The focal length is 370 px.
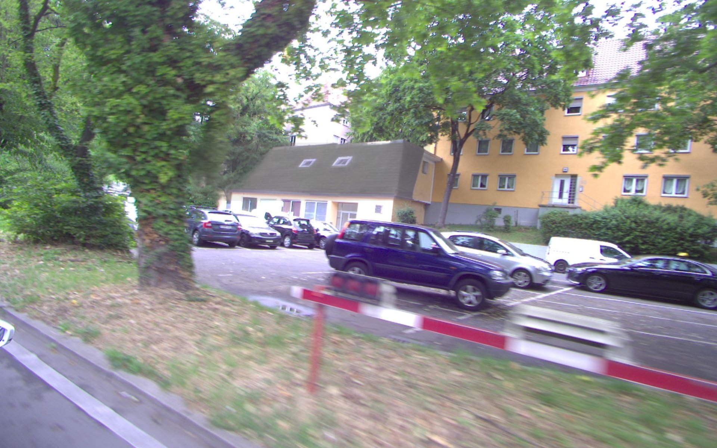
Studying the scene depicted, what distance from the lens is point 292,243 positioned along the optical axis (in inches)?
700

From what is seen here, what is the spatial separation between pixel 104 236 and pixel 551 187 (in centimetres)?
2757

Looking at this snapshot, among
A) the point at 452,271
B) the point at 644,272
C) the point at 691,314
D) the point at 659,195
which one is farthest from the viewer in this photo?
the point at 659,195

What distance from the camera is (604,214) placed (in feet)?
67.2

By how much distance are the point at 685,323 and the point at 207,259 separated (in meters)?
12.9

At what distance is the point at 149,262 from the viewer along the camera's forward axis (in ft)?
15.4

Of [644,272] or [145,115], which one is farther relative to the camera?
[644,272]

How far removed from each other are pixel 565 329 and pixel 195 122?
7136mm

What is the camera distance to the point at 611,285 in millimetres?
12412

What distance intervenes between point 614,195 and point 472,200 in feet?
31.3

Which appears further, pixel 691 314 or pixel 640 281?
pixel 640 281

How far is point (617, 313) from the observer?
9.14 m

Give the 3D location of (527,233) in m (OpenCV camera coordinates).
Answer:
(11.47, -0.03, 25.18)

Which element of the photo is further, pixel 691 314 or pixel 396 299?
pixel 691 314

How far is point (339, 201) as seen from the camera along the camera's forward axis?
32.5 meters

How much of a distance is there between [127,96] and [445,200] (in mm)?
24613

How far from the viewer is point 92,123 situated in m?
4.20

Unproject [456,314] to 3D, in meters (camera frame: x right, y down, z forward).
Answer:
(1.92, 1.54, 7.32)

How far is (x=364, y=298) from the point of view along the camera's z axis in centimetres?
789

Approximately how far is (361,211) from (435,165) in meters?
7.72

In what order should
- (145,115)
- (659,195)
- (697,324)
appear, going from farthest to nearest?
(659,195), (697,324), (145,115)

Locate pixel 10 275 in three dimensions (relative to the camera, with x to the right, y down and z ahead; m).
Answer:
(-5.33, 0.60, 5.62)

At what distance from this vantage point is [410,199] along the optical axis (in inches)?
1168
